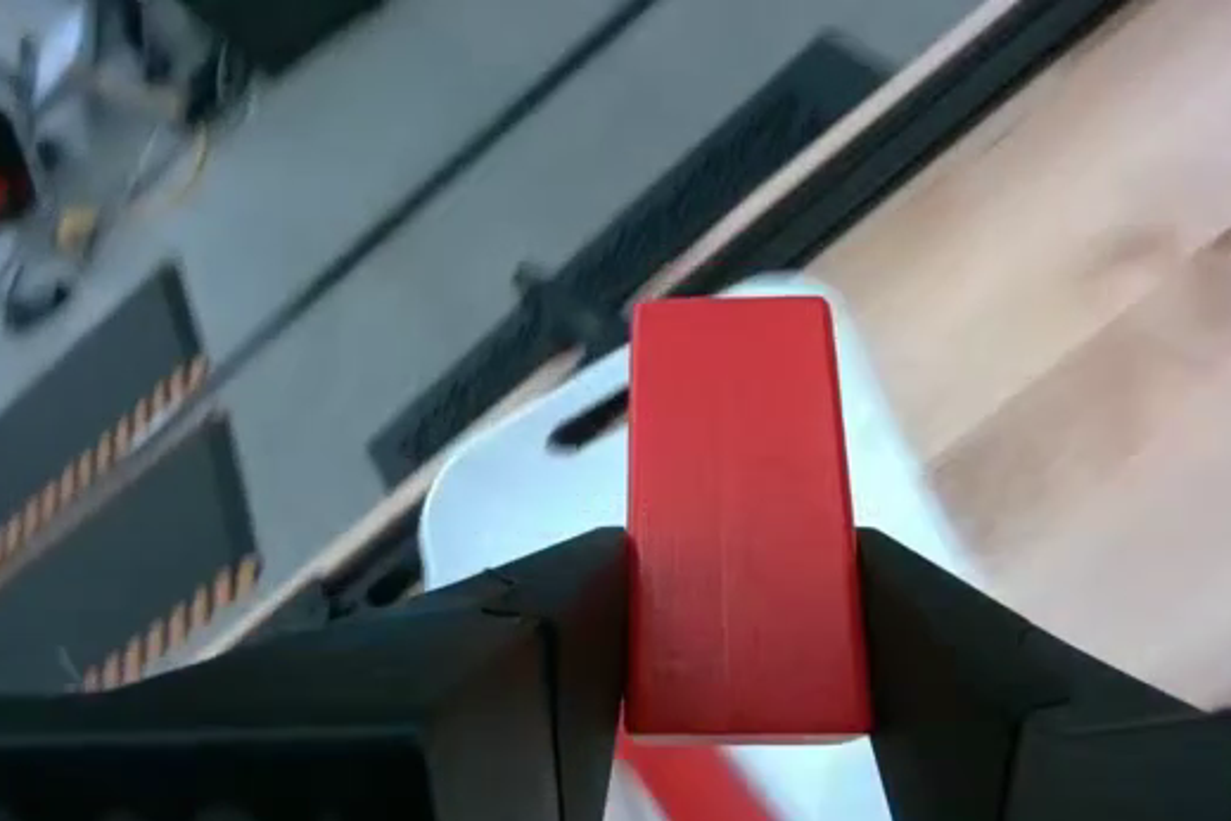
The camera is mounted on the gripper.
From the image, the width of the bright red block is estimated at 2.9cm.
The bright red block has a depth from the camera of 9.7cm.
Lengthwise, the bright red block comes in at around 6.0cm.
